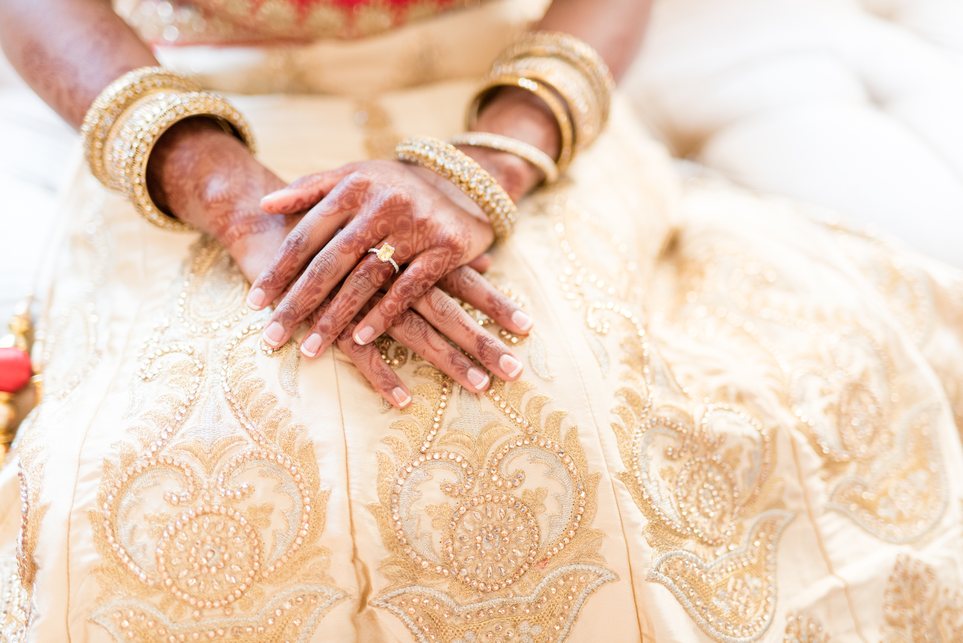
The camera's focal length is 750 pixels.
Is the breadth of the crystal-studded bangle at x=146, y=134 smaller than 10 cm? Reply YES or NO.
YES
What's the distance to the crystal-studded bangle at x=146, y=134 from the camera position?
35.3 cm from the camera.
